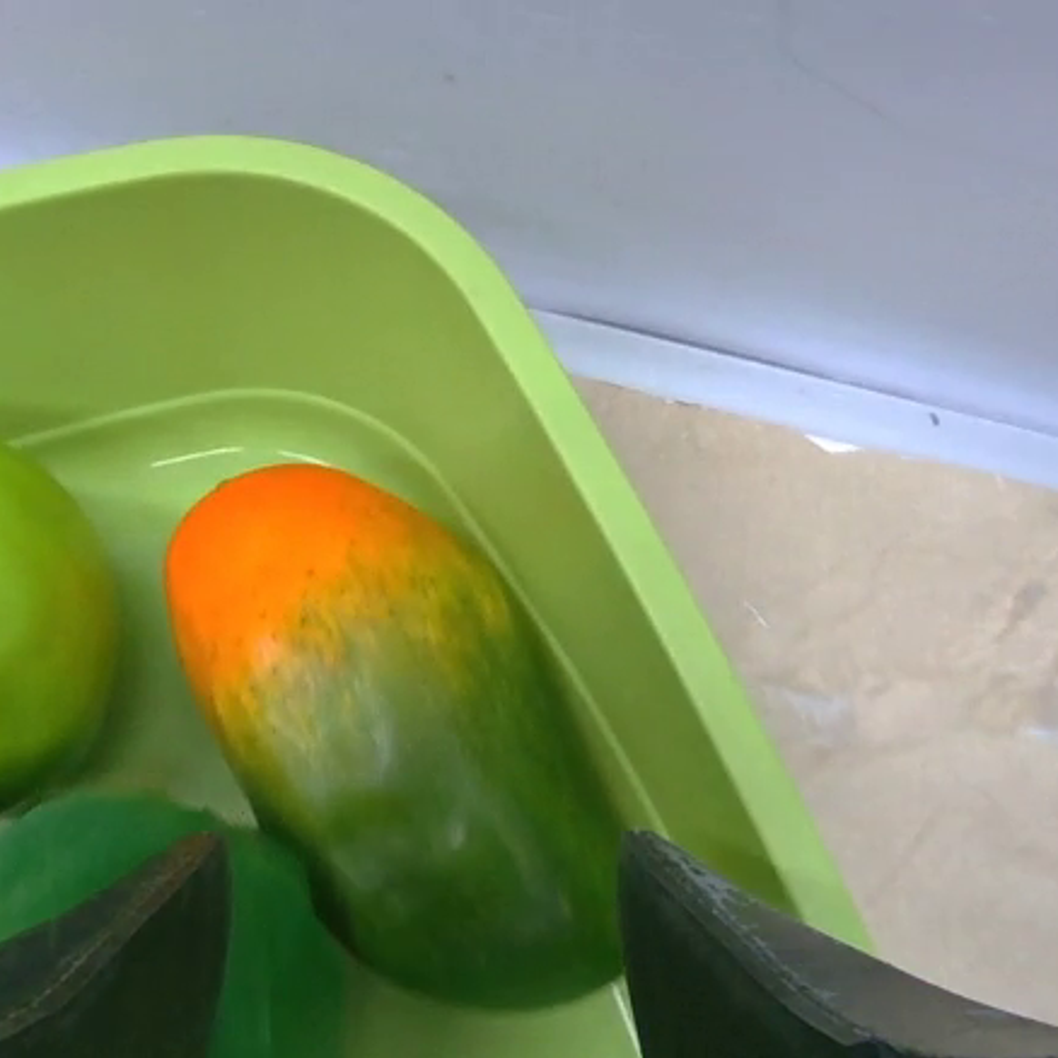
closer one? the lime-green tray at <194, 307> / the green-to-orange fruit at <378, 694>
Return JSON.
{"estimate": "green-to-orange fruit"}

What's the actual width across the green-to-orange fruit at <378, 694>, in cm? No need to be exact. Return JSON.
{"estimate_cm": 6}

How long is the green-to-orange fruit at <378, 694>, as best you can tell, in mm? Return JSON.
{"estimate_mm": 109}

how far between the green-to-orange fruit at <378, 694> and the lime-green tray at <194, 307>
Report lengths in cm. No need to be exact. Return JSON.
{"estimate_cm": 10}

